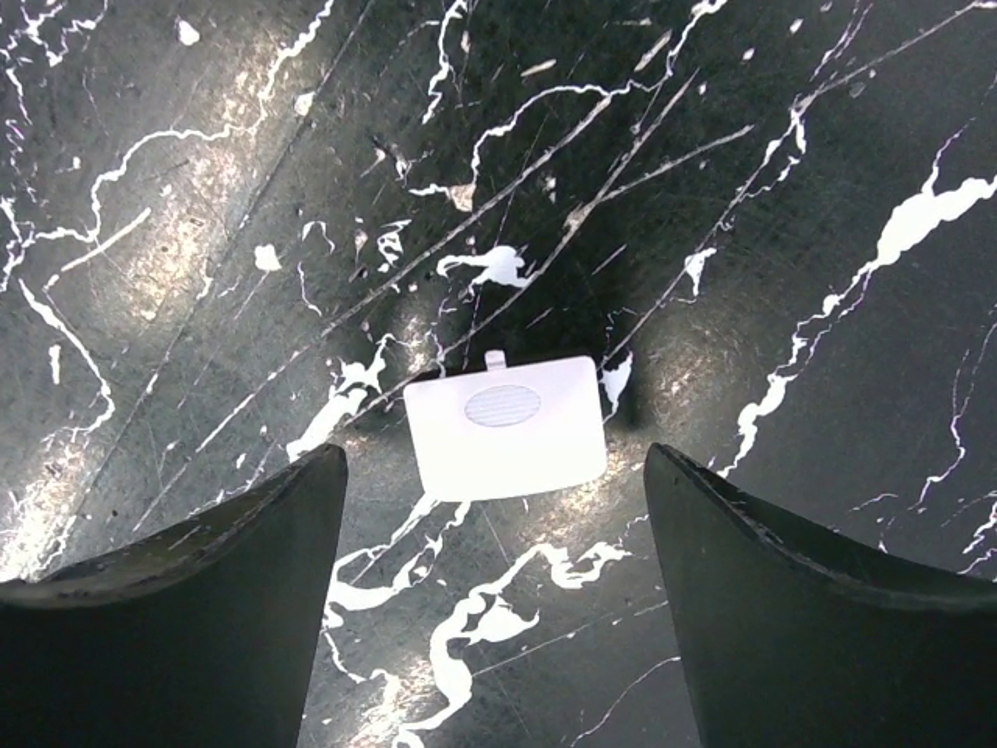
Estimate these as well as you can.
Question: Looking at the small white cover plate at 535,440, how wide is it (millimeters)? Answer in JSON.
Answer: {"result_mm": 49}

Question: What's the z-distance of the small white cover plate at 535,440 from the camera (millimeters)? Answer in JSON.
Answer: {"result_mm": 160}

